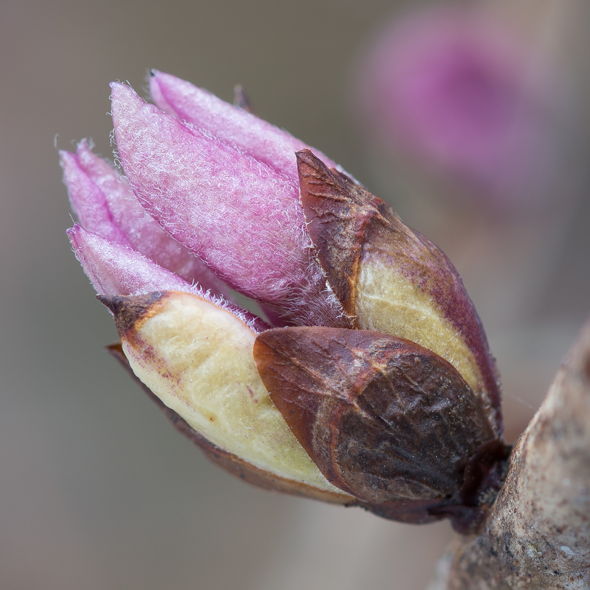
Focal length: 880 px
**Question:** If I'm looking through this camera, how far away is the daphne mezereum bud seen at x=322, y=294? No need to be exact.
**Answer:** In this image, the depth of the daphne mezereum bud seen at x=322, y=294 is roughly 2 cm.

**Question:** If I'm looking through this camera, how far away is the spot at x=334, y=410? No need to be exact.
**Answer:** In this image, the depth of the spot at x=334, y=410 is roughly 2 cm.

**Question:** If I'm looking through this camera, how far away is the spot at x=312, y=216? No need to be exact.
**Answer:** In this image, the depth of the spot at x=312, y=216 is roughly 2 cm.

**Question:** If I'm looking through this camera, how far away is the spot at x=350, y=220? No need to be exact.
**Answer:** In this image, the depth of the spot at x=350, y=220 is roughly 2 cm.

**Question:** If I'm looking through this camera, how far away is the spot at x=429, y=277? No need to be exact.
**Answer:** In this image, the depth of the spot at x=429, y=277 is roughly 2 cm.

